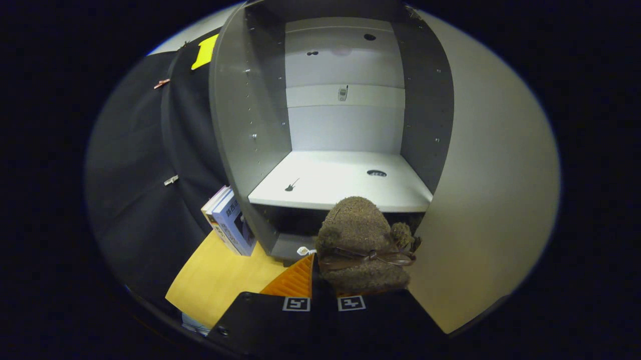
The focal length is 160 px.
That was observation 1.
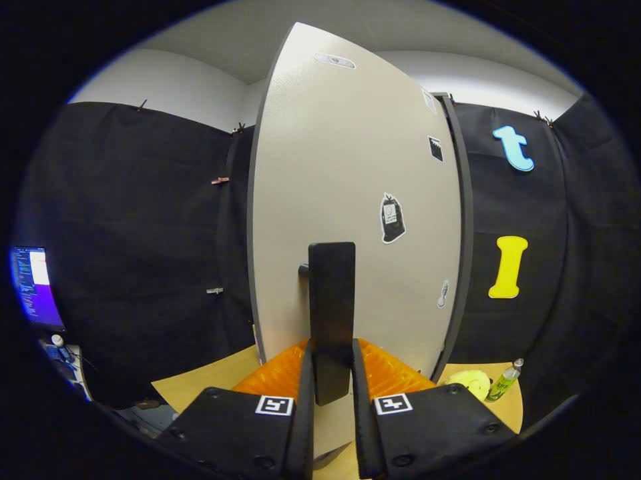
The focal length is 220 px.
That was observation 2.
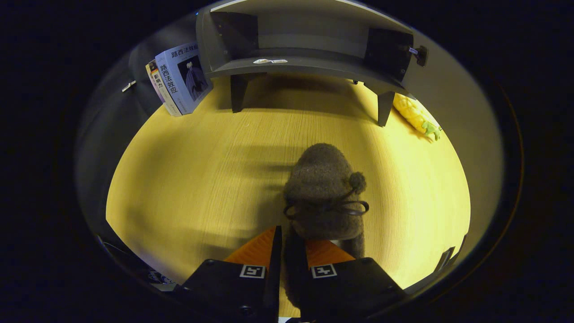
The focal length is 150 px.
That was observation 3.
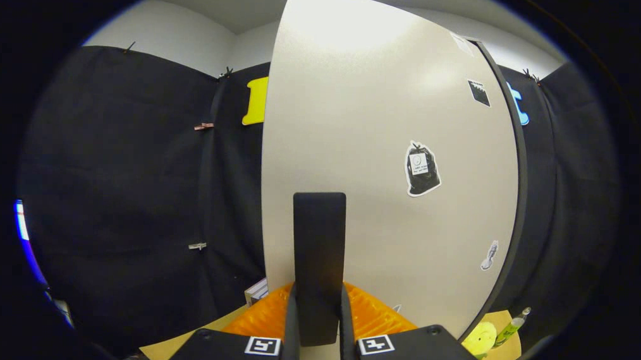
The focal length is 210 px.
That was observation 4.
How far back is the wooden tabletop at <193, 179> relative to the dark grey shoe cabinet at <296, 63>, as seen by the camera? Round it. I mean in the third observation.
Compared with the dark grey shoe cabinet at <296, 63>, the wooden tabletop at <193, 179> is farther from the lens by 3cm.
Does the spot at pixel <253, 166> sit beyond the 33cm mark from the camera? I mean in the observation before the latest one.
nope
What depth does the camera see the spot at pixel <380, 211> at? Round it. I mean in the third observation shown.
The z-distance from the camera to the spot at pixel <380, 211> is 17cm.
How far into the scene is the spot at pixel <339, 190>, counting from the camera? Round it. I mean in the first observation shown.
The spot at pixel <339, 190> has a depth from the camera of 28cm.
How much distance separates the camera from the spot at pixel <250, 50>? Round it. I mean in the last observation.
The distance from the camera to the spot at pixel <250, 50> is 97cm.
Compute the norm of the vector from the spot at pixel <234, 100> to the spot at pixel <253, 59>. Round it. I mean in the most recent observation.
Between the spot at pixel <234, 100> and the spot at pixel <253, 59>, the distance is 35cm.
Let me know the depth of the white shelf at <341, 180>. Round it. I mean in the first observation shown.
The camera's distance to the white shelf at <341, 180> comes out to 31cm.
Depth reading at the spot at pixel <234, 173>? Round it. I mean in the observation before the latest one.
The distance from the camera to the spot at pixel <234, 173> is 20cm.
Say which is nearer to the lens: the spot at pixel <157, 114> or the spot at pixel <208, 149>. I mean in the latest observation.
Depth-wise, of the spot at pixel <157, 114> and the spot at pixel <208, 149>, the nearer is the spot at pixel <157, 114>.
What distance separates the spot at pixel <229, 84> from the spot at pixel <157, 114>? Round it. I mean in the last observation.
The distance of the spot at pixel <229, 84> from the spot at pixel <157, 114> is about 45cm.
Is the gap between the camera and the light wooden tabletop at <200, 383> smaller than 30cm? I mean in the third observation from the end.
nope
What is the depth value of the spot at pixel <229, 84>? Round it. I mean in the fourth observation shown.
Looking through the camera, the spot at pixel <229, 84> is about 94cm away.
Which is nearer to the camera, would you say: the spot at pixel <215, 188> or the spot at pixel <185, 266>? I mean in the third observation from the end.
For the spot at pixel <215, 188> versus the spot at pixel <185, 266>, closer to the camera is the spot at pixel <185, 266>.
